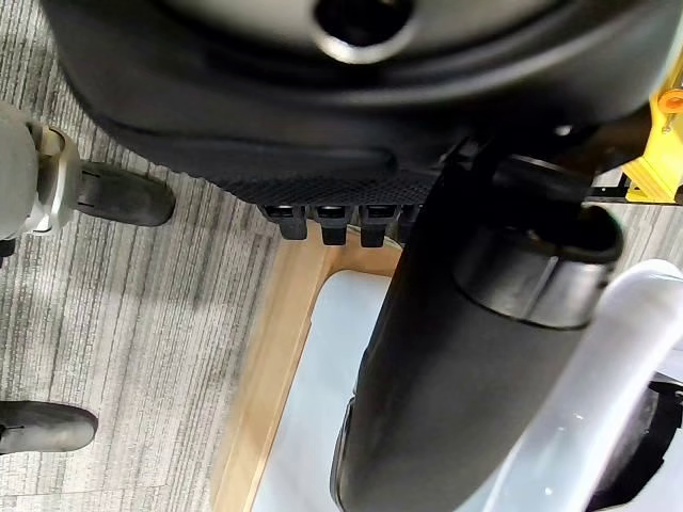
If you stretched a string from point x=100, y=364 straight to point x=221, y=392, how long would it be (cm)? ~17.6 centimeters
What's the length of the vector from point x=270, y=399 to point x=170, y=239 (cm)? ~26.9 centimeters
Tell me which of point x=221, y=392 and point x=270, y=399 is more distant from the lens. Point x=221, y=392
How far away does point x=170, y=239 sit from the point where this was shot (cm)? ~46.6 centimeters
